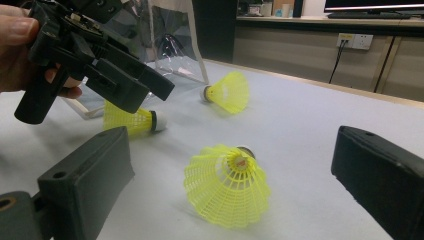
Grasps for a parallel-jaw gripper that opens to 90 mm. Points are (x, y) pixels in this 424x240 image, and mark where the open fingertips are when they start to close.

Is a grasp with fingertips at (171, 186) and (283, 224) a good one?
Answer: Yes

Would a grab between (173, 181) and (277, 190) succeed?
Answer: Yes

